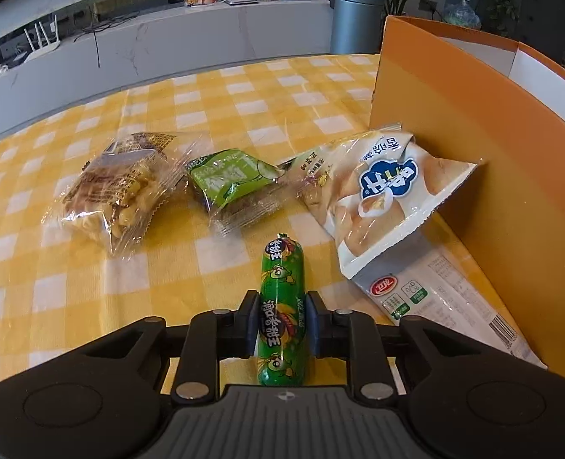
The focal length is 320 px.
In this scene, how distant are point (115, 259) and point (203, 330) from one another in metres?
0.126

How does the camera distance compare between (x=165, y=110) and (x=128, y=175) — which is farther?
(x=165, y=110)

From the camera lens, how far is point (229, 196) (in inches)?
6.92

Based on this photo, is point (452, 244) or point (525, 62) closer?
point (452, 244)

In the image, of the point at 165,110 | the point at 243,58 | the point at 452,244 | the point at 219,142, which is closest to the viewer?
the point at 452,244

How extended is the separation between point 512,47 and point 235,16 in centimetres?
130.2

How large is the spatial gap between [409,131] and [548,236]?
0.133m

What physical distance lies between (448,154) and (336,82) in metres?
0.207

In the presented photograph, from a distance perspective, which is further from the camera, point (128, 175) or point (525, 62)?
point (525, 62)

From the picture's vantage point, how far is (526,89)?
0.254 m

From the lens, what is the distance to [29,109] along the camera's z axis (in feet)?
3.560

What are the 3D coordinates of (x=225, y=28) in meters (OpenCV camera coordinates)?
(-0.264, -0.918, 1.216)

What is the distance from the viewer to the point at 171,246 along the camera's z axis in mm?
190

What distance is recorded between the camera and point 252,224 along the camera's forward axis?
0.202 metres

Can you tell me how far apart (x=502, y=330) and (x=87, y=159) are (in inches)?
13.67

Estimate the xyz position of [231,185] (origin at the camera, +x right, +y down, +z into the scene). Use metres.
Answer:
(-0.029, -0.025, 0.179)

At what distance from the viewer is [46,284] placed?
0.547 feet

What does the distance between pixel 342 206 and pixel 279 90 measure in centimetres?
21.0

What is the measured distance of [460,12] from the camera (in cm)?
147.5

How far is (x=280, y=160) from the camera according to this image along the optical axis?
244mm

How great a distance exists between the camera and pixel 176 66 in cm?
127.6

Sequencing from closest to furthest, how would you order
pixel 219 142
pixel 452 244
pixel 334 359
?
1. pixel 334 359
2. pixel 452 244
3. pixel 219 142

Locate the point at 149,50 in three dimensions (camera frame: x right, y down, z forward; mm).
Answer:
(-603, -803, 1165)
